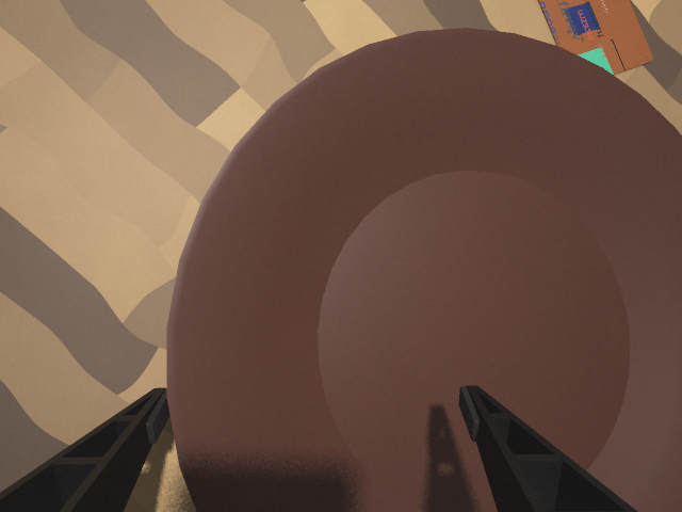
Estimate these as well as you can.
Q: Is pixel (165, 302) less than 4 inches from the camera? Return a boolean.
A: false
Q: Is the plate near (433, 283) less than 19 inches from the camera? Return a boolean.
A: true
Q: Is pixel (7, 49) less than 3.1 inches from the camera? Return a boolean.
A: false
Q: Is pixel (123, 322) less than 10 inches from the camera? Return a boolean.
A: true
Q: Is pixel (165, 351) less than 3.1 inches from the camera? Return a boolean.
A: false
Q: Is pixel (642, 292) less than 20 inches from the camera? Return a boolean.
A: true
